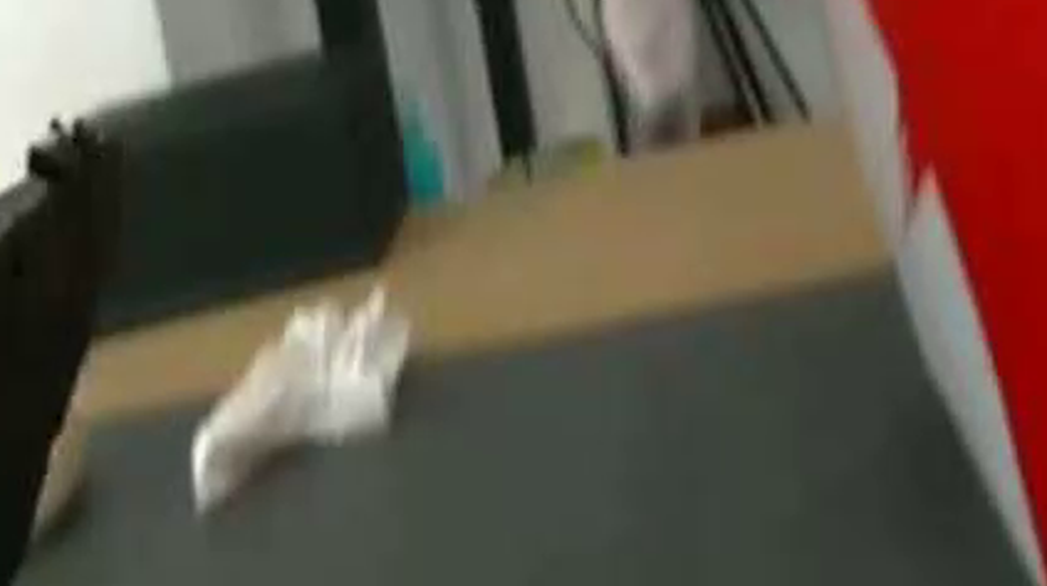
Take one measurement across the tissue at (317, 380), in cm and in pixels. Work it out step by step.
Real size ≈ 9.7 cm
Opposite edges: (194, 437), (410, 338)
Size in pixels = √((410 − 194)² + (437 − 338)²) = 238 px
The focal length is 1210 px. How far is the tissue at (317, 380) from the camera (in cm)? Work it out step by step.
Distance = focal length × real size / size in pixels = 1210 × 9.7 / 238 = 49.3 cm
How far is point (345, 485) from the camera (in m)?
0.485
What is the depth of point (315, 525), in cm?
46.3
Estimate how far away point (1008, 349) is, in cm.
22.2
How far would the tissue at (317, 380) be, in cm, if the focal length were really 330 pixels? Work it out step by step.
Distance = focal length × real size / size in pixels = 330 × 9.7 / 238 = 13.4 cm
